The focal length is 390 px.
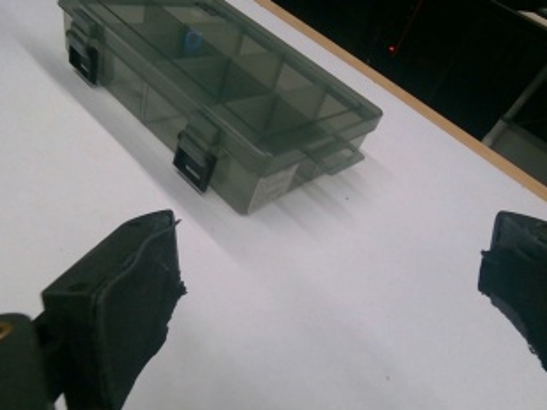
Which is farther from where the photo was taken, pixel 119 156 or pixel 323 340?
pixel 119 156

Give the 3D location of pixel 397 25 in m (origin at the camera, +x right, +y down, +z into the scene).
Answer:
(0.612, -0.885, 1.852)

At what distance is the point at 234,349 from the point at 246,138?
9.9cm

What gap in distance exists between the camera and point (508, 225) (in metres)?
0.09

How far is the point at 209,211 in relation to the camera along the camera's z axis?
8.51 inches

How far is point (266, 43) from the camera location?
321 millimetres

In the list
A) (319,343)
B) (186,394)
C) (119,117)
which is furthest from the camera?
(119,117)

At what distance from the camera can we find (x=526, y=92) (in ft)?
4.52

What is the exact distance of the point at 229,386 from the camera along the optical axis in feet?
0.49

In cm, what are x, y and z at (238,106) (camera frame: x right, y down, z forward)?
(-2.0, -5.8, 22.9)

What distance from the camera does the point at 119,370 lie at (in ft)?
0.22

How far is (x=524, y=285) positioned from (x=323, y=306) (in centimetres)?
12.0

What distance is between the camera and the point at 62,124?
0.23m

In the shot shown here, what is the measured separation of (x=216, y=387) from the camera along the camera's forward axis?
14.9 cm

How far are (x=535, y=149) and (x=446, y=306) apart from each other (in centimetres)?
159.3

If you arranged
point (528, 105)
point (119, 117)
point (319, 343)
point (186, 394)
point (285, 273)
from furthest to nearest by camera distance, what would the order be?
point (528, 105) > point (119, 117) > point (285, 273) > point (319, 343) > point (186, 394)

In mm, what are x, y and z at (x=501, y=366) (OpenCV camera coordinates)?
(123, 87, 198)

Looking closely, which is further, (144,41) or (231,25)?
(231,25)

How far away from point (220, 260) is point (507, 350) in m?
0.17

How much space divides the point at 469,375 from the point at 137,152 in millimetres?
220

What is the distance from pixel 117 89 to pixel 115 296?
22.6 cm

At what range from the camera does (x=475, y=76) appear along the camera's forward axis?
1550mm

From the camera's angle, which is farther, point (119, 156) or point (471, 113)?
point (471, 113)
